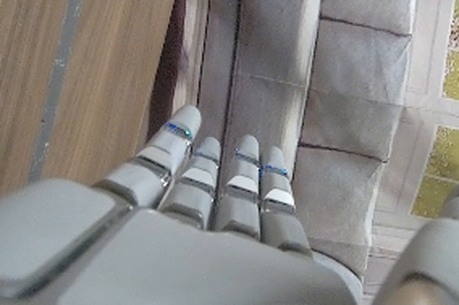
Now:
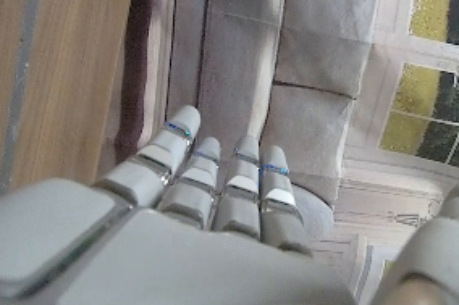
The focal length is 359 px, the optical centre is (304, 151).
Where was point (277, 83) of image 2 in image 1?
[303, 145]
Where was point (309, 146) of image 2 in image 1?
[336, 211]
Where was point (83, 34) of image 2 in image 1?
[107, 104]
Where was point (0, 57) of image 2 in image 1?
[17, 141]
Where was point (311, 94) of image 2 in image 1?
[338, 157]
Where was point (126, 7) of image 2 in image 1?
[153, 72]
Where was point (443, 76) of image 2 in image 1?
out of view
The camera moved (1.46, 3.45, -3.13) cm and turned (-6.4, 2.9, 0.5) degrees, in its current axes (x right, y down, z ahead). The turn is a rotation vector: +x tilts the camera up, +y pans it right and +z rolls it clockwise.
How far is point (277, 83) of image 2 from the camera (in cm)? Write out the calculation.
Same point in image 1: (303, 145)
Lens distortion: small, but non-square pixels can throw off triangulation
Depth ≈ 62.3 cm
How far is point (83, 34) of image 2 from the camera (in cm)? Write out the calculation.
Same point in image 1: (107, 104)
Lens distortion: small, but non-square pixels can throw off triangulation
Depth ≈ 41.3 cm
